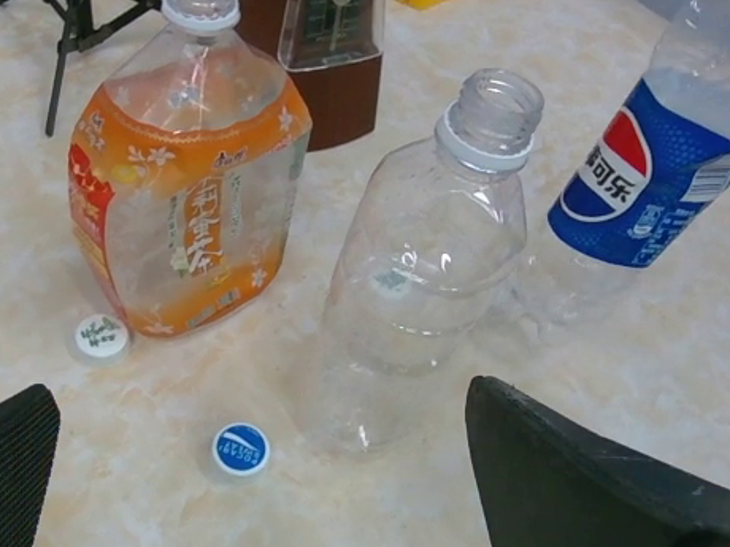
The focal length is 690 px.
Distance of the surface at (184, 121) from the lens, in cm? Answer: 28.1 centimeters from the camera.
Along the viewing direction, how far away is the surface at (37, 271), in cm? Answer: The camera is 38.8 centimeters from the surface at (37, 271).
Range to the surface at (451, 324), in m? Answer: About 0.272 meters from the camera.
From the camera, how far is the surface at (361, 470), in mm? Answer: It's about 358 millimeters away.
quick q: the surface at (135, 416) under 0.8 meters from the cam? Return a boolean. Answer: True
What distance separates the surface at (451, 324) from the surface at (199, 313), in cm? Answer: Roughly 15.8 centimeters.
